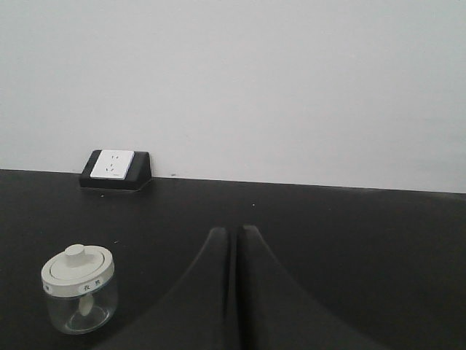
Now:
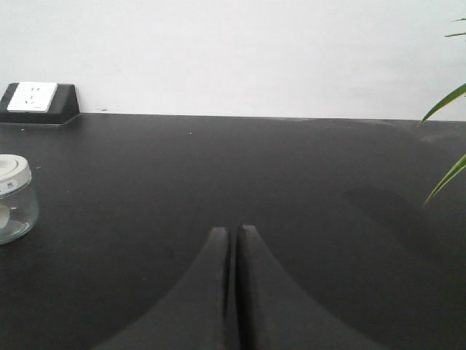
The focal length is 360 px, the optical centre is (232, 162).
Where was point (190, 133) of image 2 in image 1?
[253, 204]
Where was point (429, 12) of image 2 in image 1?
out of view
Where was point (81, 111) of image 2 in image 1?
[152, 176]
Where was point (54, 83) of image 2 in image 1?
[131, 151]
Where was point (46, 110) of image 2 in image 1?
[123, 177]
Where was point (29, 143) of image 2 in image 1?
[108, 212]
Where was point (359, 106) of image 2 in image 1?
[430, 177]
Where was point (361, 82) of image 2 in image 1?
[432, 154]
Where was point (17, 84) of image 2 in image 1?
[99, 151]
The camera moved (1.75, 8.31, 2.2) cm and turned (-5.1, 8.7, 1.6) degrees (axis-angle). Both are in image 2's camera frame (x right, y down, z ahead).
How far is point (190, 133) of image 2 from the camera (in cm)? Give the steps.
Same point in image 1: (253, 204)
Lens distortion: small
With the camera's turn undone = (253, 204) rotated by (5.1, -8.7, -1.6) degrees = (199, 172)
Shift in y = 172 - 133 = 39 px
Pixels from centre = 172 - 162 = 10 px
Depth = (focal length * move down - pixels from centre * move ahead) / shift = (360 * 8.31 - 10 * 2.2) / 39 = (2991.6 - 22) / 39 = 2969.6 / 39 = 76.1 cm
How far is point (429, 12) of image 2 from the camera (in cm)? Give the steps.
Same point in image 1: out of view, so can't triangulate
Depth by eye: about 78.7 cm
